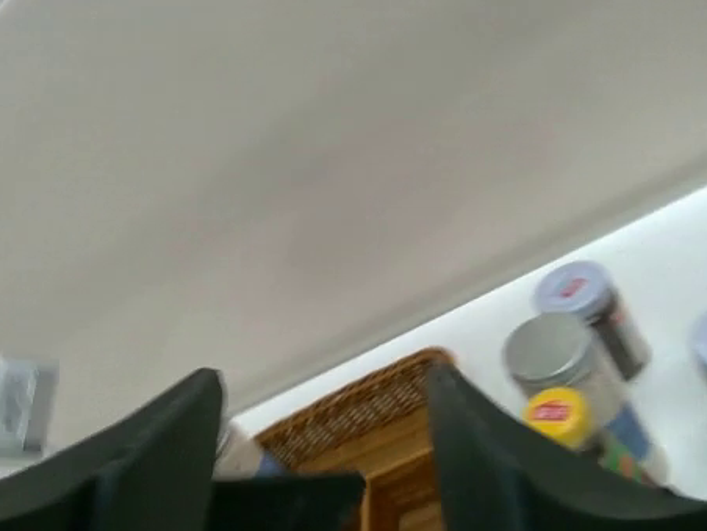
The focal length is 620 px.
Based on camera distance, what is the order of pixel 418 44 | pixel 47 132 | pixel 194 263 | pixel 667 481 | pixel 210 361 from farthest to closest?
pixel 210 361 > pixel 194 263 > pixel 47 132 > pixel 418 44 > pixel 667 481

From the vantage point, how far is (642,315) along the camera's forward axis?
1.838 feet

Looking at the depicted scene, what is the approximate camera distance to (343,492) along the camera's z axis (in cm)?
29.0

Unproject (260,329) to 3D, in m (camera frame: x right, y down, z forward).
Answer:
(-0.124, 0.086, 0.816)

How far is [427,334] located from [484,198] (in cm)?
17.2

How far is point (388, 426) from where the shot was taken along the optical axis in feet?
2.093

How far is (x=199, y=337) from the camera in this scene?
2.719 ft

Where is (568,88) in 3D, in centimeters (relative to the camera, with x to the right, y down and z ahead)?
(21.1, -17.3, 61.6)

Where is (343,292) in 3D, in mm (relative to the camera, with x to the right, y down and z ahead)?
(-13, 34, 772)

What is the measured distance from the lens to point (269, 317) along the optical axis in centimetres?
80.2

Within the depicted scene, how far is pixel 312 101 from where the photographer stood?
0.636m

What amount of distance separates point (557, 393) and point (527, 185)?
410 millimetres

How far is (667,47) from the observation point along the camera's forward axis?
0.589 m

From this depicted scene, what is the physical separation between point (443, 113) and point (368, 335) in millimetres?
308

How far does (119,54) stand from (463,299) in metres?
0.470

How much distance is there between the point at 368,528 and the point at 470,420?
0.431 metres

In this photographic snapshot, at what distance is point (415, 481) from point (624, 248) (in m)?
0.327

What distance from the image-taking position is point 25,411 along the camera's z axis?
244mm

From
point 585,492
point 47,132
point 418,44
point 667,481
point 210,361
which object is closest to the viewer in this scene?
point 585,492

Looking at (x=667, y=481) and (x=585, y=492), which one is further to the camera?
(x=667, y=481)

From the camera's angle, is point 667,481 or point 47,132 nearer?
point 667,481

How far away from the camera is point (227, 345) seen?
0.834 meters

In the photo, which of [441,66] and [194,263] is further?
[194,263]
